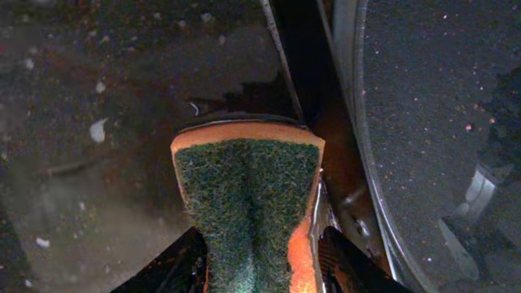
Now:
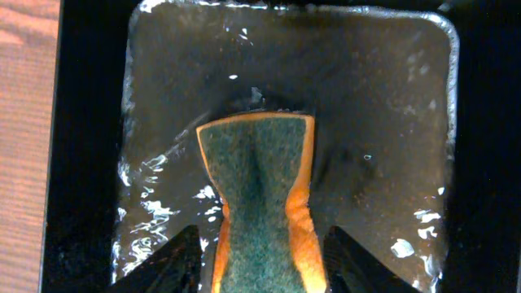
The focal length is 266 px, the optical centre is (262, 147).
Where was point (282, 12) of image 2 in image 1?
out of view
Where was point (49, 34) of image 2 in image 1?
out of view
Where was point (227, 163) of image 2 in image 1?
moved
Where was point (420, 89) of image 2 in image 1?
out of view
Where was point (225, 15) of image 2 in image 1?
out of view
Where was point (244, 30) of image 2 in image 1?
out of view
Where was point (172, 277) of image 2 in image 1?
on the gripper
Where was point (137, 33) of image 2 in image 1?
out of view
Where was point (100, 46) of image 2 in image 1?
out of view
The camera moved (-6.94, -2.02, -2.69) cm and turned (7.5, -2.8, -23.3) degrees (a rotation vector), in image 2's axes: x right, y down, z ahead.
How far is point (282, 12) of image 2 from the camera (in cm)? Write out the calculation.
Same point in image 1: out of view, so can't triangulate
Estimated depth ≈ 13.8 cm
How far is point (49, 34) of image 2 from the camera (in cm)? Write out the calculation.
Same point in image 1: out of view, so can't triangulate
Estimated depth ≈ 14.5 cm
